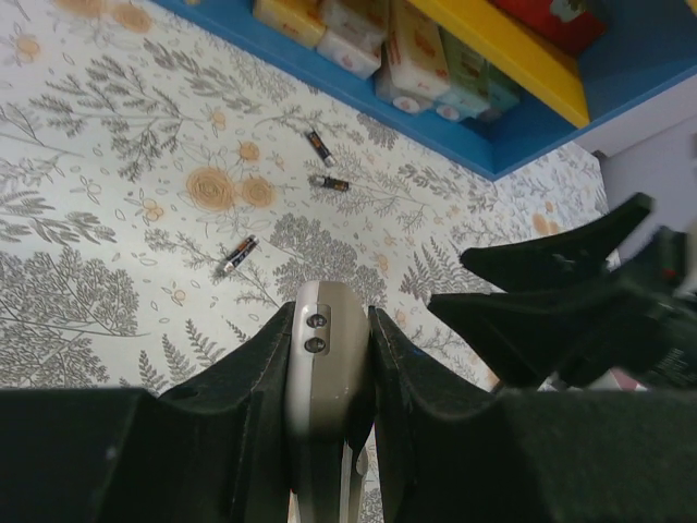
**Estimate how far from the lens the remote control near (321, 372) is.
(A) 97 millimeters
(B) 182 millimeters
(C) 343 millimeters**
A

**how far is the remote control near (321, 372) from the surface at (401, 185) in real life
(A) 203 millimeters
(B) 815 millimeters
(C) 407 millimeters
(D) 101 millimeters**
C

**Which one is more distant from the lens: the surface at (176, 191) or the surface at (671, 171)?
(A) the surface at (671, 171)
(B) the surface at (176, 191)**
A

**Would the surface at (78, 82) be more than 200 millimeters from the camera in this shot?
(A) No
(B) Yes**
B

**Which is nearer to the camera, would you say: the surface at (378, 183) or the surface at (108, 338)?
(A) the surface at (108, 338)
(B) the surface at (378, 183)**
A

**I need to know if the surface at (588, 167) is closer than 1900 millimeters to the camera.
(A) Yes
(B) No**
A

